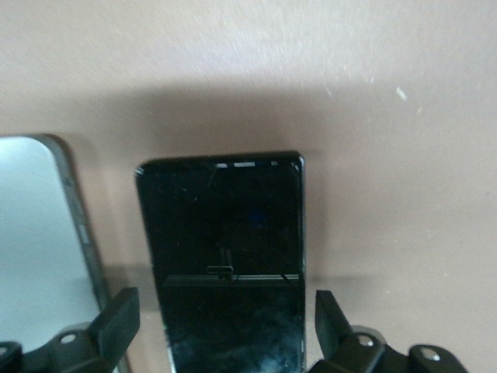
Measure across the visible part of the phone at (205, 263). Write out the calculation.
Real size ~ 6.5 cm
Edge pixels: (152, 264), (303, 262)
Size in pixels = sqrt((303 - 152)**2 + (264 - 262)**2) = 151 px
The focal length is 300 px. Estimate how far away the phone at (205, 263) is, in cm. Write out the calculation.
Distance from the camera = focal length * real size / size in pixels = 300 * 6.5 / 151 = 12.9 cm
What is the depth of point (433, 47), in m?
0.116
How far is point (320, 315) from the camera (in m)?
0.137
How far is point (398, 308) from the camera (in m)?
0.155
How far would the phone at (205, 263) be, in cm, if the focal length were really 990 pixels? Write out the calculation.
Distance from the camera = focal length * real size / size in pixels = 990 * 6.5 / 151 = 42.6 cm
